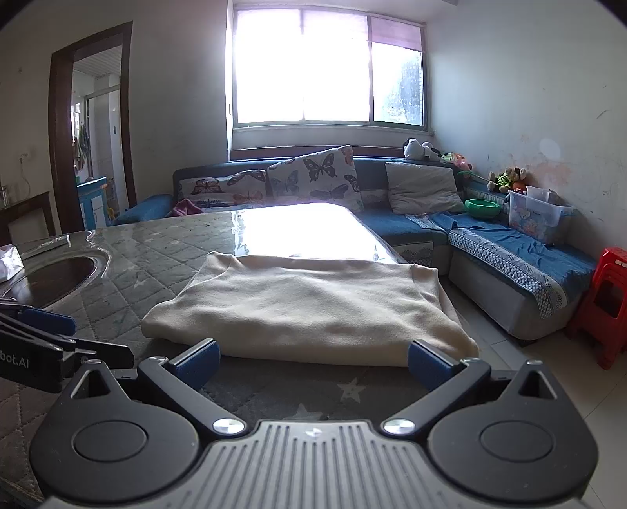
Q1. Give the pixel coordinates of the blue sofa.
A1. (510, 251)

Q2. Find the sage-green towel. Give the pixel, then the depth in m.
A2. There isn't a sage-green towel in this view.

Q3. How far off is the point at (192, 111) from whoever took this picture?
A3. Looks like 1.74 metres.

Q4. Could you estimate how far the point at (196, 358) is from the camera?
A4. The point at (196, 358) sits about 0.10 metres away.

